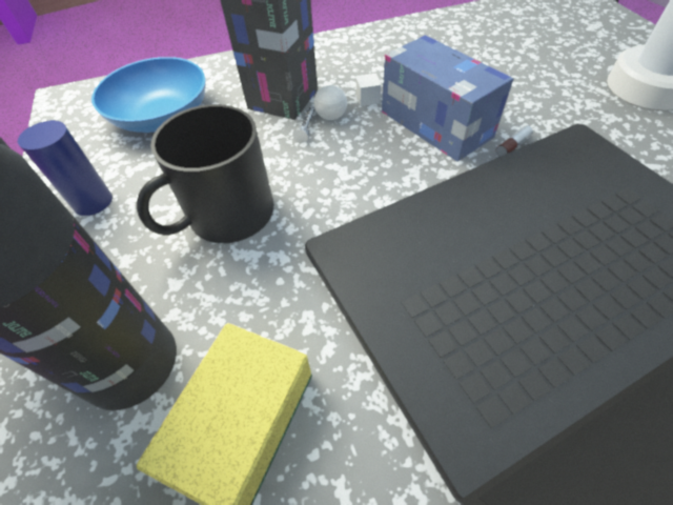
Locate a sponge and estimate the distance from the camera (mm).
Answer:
(229, 420), 260 mm

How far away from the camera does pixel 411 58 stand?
0.442m

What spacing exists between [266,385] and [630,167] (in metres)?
0.416

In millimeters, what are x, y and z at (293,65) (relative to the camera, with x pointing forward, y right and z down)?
(463, -48, -212)

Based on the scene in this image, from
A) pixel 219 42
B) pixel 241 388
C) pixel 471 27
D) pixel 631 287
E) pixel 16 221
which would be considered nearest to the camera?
pixel 16 221

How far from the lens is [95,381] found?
10.31 inches

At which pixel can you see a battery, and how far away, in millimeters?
(514, 140), 448 millimeters

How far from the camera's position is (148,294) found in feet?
1.200

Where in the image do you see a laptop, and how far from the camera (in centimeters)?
[524, 322], 32.2 centimeters

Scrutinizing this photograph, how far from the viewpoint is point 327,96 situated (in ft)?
1.551

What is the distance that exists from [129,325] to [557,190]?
394 millimetres

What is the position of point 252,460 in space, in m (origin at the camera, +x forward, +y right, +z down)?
(0.246, -0.050, 0.125)

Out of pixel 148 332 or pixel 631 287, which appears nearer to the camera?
pixel 148 332

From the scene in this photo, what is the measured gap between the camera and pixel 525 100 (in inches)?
20.18

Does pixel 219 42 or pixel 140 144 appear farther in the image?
pixel 219 42

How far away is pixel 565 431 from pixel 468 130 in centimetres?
28.7

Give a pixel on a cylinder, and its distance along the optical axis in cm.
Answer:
[65,166], 37.7 cm

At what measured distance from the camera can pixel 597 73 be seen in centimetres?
54.2

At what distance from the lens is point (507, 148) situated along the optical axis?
442 millimetres

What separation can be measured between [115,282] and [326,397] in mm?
166

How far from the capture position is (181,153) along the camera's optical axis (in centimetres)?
38.8
